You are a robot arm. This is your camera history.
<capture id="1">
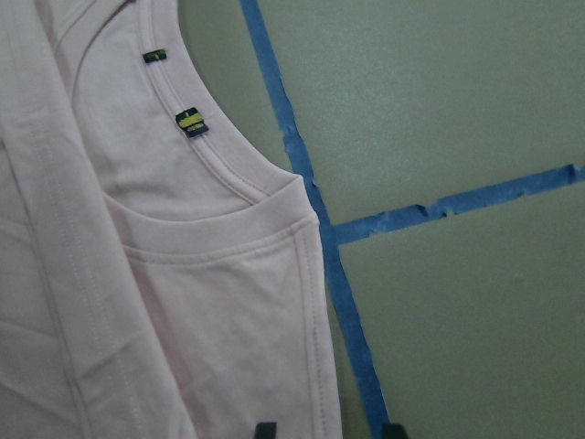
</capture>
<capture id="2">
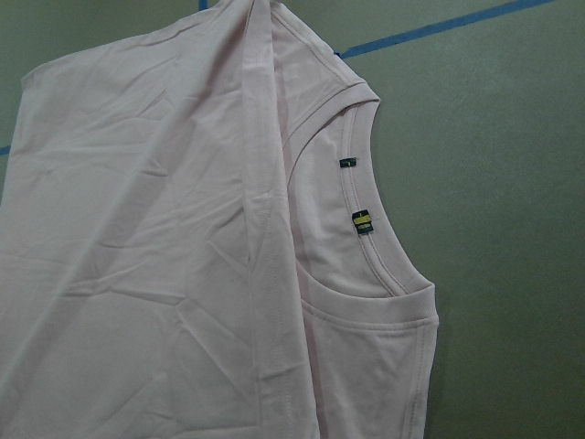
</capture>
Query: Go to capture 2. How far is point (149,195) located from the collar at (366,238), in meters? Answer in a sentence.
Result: Measured in 3D, the distance from point (149,195) to the collar at (366,238) is 0.191 metres.
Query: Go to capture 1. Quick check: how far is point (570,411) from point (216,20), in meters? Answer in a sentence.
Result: Between point (570,411) and point (216,20), the distance is 0.258 metres.
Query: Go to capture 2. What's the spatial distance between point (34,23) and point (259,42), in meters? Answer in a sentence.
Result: The real-world distance between point (34,23) and point (259,42) is approximately 0.326 metres.
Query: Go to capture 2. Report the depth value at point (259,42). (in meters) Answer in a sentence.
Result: The z-distance from the camera to point (259,42) is 0.395 metres.
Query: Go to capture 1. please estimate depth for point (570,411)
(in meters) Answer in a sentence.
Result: The depth of point (570,411) is 0.169 metres.
